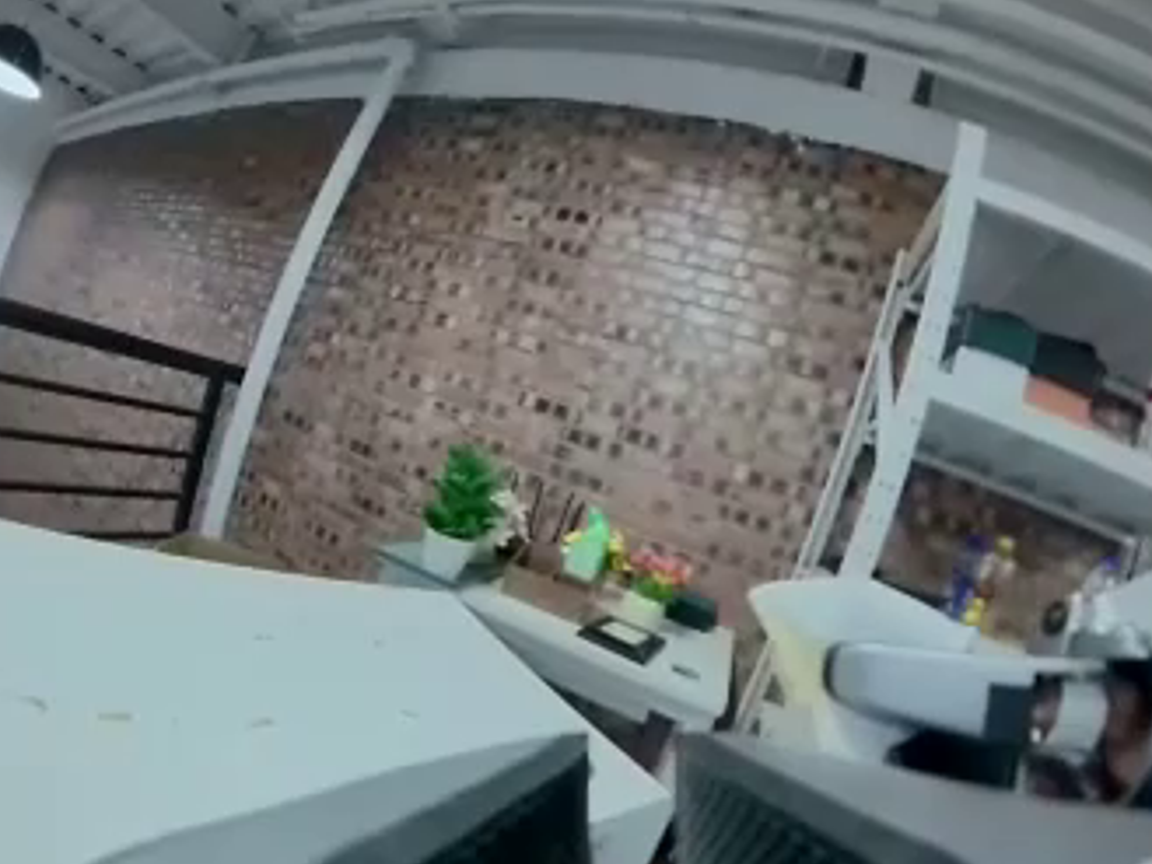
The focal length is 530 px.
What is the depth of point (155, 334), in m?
2.309
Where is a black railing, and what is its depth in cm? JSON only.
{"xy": [211, 372], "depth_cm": 178.8}
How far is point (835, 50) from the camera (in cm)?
159.6
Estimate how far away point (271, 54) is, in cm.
241.5
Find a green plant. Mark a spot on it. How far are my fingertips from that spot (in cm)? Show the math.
Where the fingertips would meet: at (640, 710), depth ~ 11.0 cm
Green plant: at (467, 487), depth ~ 101.9 cm
Forward = object depth - fingertip depth = 101.9 - 11.0 = 90.9 cm
Right of the fingertips ~ -27.8 cm
Down from the fingertips ~ -1.3 cm
Straight-line distance = sqrt(forward**2 + right**2 + down**2) = sqrt(90.9**2 + (-27.8)**2 + (-1.3)**2) = 95.1 cm
